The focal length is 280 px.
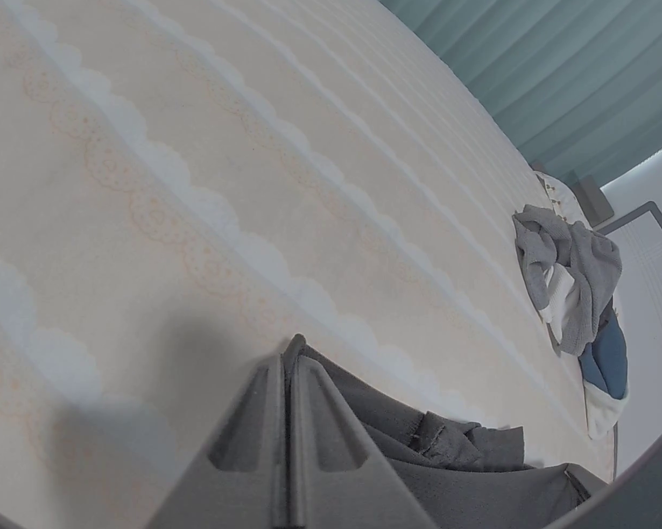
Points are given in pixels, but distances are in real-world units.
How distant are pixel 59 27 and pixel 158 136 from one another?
0.338ft

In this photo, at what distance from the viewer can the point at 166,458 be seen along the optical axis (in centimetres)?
6.9

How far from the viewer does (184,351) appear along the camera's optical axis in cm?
8.4

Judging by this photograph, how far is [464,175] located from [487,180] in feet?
0.35

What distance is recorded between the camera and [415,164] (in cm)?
24.0

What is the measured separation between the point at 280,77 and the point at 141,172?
0.426 feet

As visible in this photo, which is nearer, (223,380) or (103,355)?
(103,355)

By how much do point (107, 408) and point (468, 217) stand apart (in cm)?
30.9

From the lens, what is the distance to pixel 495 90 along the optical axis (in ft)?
3.61

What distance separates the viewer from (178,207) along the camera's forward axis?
0.10m

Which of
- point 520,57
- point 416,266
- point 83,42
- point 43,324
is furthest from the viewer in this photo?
point 520,57

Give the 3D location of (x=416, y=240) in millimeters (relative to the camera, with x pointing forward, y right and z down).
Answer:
(192, 59, -16)

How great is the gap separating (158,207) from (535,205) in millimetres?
853

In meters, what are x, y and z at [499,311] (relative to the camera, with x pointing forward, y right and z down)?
(0.246, 0.157, 0.046)

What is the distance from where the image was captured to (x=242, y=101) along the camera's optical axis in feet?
0.45

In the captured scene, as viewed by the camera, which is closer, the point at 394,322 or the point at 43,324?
the point at 43,324

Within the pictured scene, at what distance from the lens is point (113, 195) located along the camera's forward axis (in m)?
0.08

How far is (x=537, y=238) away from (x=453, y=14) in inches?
47.68

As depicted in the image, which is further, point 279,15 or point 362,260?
point 279,15

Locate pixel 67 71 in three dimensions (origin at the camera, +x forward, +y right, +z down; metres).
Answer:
(0.073, -0.121, -0.087)

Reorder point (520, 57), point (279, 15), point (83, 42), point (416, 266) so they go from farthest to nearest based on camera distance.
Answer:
point (520, 57), point (279, 15), point (416, 266), point (83, 42)

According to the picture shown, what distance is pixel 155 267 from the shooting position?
8.6cm

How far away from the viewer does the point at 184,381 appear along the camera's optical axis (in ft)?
0.26
